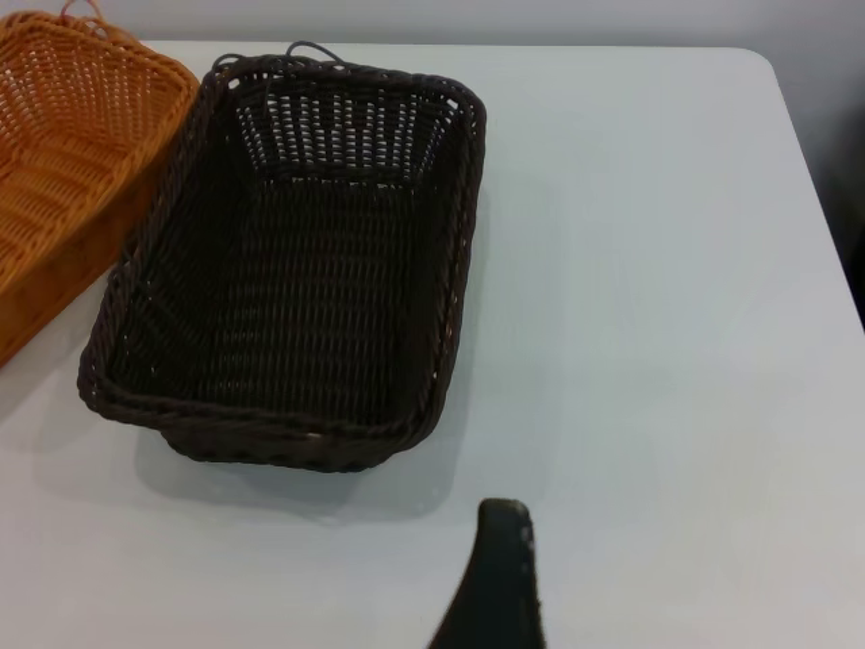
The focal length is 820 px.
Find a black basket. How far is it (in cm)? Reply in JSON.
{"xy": [304, 258], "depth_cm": 60.8}
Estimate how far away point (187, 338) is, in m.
0.55
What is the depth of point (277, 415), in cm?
42.9
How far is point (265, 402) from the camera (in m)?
0.54
